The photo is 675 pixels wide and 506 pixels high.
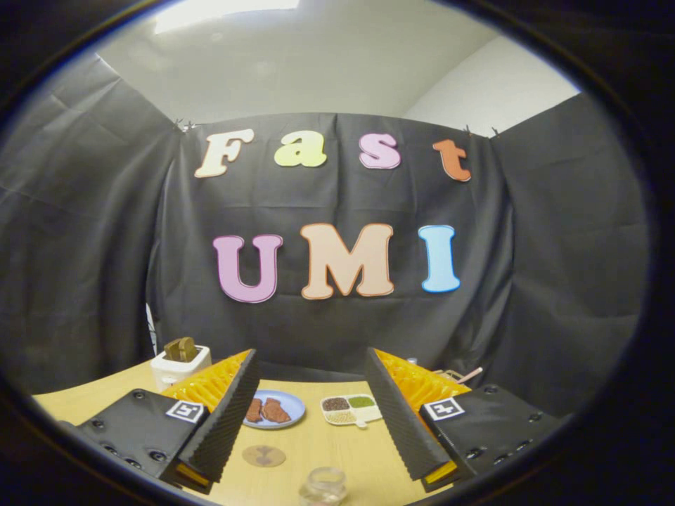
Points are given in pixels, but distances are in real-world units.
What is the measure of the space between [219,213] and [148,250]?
0.429 m

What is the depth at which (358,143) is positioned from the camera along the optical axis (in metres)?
0.952

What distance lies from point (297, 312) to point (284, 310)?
49 mm

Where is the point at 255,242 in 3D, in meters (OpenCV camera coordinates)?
(-0.319, -0.051, 0.860)

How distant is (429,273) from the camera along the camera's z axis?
2.722ft

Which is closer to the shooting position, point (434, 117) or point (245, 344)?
point (245, 344)

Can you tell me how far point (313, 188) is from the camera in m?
0.903

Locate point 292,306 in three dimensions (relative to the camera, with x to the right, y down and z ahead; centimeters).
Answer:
(-16.7, 22.7, 82.4)

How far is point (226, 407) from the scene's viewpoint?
66 mm

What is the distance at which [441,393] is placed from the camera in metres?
0.080

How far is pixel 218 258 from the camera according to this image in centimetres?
85.4

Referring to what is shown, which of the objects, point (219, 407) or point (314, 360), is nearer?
point (219, 407)

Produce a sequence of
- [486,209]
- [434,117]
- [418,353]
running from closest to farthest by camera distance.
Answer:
[418,353] < [486,209] < [434,117]

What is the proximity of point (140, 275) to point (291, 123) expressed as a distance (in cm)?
112.6

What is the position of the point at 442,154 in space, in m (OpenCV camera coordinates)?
(0.526, -0.558, 0.952)

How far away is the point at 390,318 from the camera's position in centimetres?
81.2

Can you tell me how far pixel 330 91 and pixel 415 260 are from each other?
2010mm

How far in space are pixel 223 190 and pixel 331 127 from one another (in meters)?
0.622

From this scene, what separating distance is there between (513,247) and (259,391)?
118.8cm

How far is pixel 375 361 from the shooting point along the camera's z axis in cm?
12.0

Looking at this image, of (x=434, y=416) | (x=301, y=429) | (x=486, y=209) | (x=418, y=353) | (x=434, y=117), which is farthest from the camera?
(x=434, y=117)

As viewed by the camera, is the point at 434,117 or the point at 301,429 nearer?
the point at 301,429

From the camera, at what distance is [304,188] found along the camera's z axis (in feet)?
2.967
